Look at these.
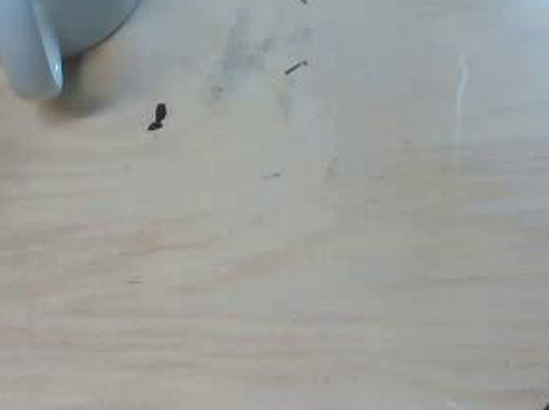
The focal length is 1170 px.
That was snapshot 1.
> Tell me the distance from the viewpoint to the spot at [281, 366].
Seen from the camera, the spot at [281, 366] lies at a depth of 14.5in.
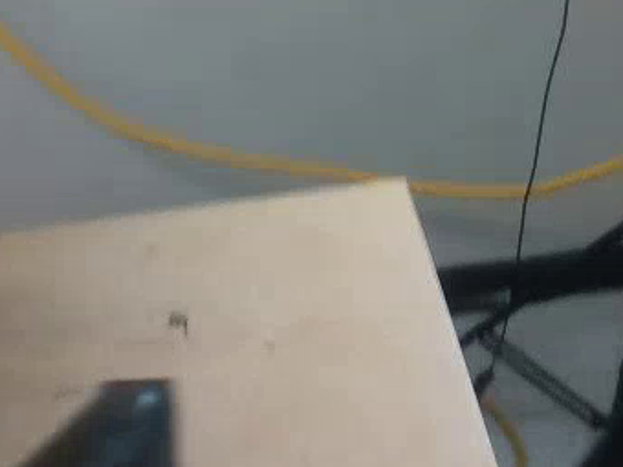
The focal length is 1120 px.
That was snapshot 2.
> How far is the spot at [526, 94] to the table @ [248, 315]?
The 3D distance between the spot at [526, 94] and the table @ [248, 315] comes to 29.1in.
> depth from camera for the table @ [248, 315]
The table @ [248, 315] is at a depth of 26.2in.
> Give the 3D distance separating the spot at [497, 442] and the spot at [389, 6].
distance from the spot at [497, 442] to the spot at [389, 6] is roughly 23.2in
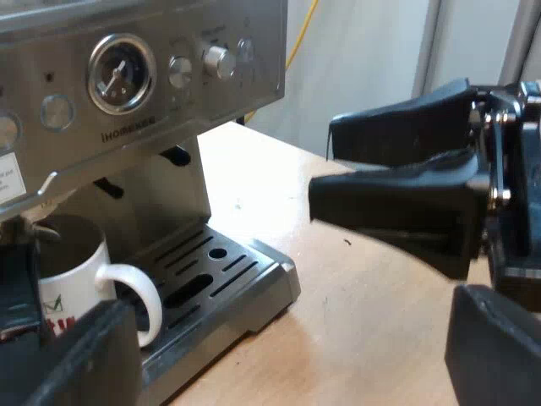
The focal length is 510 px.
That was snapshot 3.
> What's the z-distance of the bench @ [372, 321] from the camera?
The depth of the bench @ [372, 321] is 20.7in.
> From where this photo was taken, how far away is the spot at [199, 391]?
The z-distance from the camera to the spot at [199, 391] is 17.7in.
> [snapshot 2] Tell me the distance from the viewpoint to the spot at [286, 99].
Looking through the camera, the spot at [286, 99] is about 49.4in away.
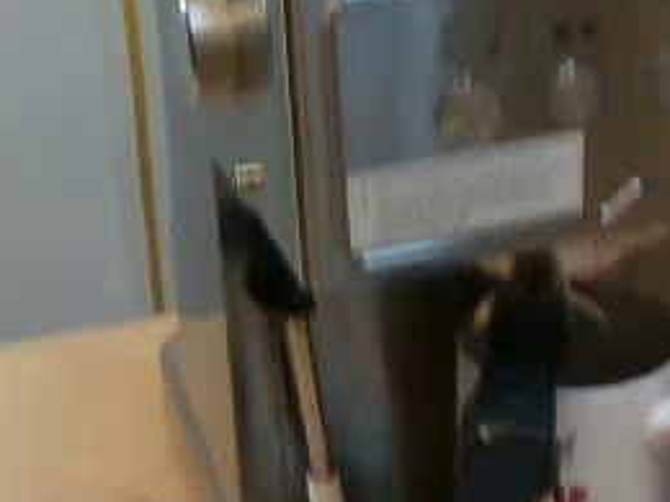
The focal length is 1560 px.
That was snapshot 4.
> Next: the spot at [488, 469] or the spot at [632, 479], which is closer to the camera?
Comparing the spot at [488, 469] and the spot at [632, 479], the smaller distance from the camera belongs to the spot at [488, 469].
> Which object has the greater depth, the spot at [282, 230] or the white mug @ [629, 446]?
From the camera's viewpoint, the farther of the spot at [282, 230] and the white mug @ [629, 446] is the white mug @ [629, 446].
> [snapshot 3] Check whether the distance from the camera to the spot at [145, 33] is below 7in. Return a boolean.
False
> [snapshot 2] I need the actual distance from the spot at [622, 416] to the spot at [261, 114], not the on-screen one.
Measured point to point, the spot at [622, 416] and the spot at [261, 114] are 23.9in apart.
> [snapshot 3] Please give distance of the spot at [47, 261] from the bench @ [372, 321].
As the crow flies, the spot at [47, 261] to the bench @ [372, 321] is 12.5in.
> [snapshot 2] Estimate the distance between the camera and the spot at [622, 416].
The depth of the spot at [622, 416] is 56.0in.
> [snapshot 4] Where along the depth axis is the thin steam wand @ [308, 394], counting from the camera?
Seen from the camera, the thin steam wand @ [308, 394] lies at a depth of 22.0in.
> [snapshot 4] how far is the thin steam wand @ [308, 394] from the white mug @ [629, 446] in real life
The white mug @ [629, 446] and the thin steam wand @ [308, 394] are 4.5in apart.
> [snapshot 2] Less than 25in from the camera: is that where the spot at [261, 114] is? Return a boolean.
False
